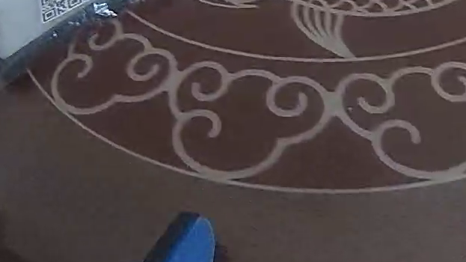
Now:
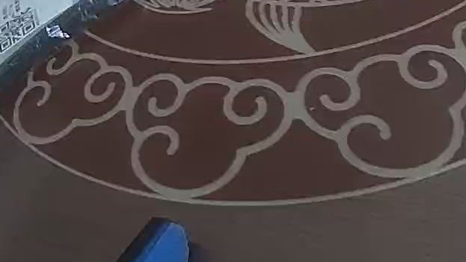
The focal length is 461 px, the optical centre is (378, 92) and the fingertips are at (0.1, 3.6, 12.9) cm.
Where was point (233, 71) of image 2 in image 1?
[276, 66]
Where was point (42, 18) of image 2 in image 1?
out of view
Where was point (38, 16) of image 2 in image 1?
out of view
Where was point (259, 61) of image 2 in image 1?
[302, 60]
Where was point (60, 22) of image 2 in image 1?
[108, 1]
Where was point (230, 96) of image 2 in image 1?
[272, 89]
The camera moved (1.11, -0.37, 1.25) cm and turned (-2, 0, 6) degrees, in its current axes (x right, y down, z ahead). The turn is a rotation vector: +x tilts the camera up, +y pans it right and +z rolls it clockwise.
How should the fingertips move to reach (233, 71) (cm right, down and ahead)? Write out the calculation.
Same point in image 1: (276, 66)
Lens distortion: too large to triangulate
Depth by eye ≈ 14.8 cm
Right of the camera = (x - centre x) × depth / focal length = (233 - 378) × 14.8 / 461 = -4.7 cm
Down from the camera = (y - centre y) × depth / focal length = (71 - 92) × 14.8 / 461 = -0.7 cm
Offset = (right, down, depth) - fingertips = (-4.7, -0.7, 14.8) - (0.1, 3.6, 12.9) = (-4.8, -4.3, 1.9) cm
Would the fingertips close on that exact spot? no
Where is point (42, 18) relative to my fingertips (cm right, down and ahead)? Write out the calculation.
Same point in image 1: out of view, so can't triangulate
Depth by eye ≈ 14.9 cm
Right of the camera ≈ -13.7 cm
Down from the camera ≈ -3.0 cm
Offset = (right, down, depth) - fingertips = (-13.7, -3.0, 14.9) - (0.1, 3.6, 12.9) = (-13.8, -6.6, 2.0) cm
Would the fingertips close on that exact spot? no
